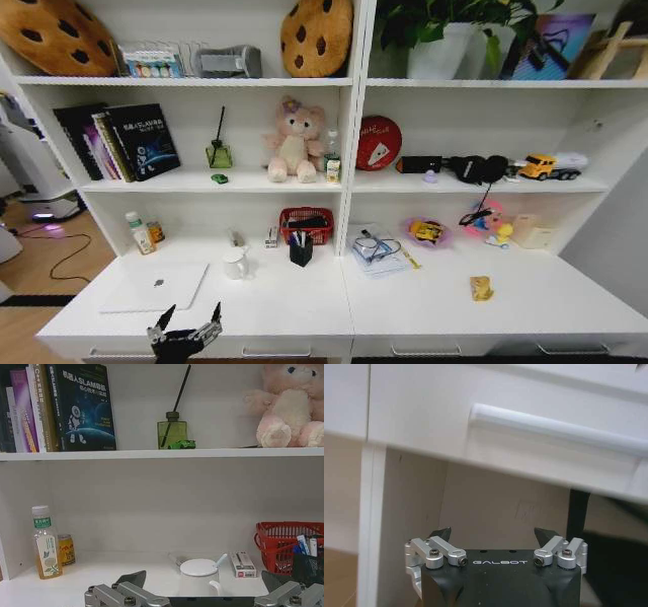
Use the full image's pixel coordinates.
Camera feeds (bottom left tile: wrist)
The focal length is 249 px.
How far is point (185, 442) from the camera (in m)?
0.580
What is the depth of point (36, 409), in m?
0.628
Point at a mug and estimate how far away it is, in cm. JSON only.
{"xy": [199, 578], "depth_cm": 50.6}
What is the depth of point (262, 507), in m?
0.822
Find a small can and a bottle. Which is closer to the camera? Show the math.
Small can: pixel (66, 550), depth ≈ 76.6 cm
Bottle: pixel (44, 543), depth ≈ 67.3 cm
Compare the depths: 67.3 < 76.6
Closer: bottle
